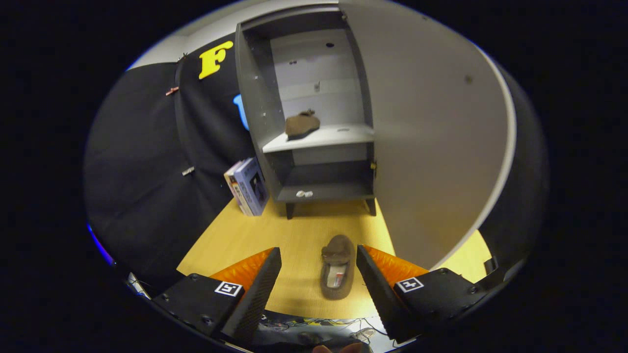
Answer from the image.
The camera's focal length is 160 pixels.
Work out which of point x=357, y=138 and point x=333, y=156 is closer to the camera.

Point x=357, y=138

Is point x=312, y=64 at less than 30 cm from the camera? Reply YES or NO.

NO

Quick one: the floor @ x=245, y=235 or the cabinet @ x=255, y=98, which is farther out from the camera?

The floor

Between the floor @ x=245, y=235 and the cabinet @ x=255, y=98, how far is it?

55.2 cm

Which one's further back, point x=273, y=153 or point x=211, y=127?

Point x=211, y=127

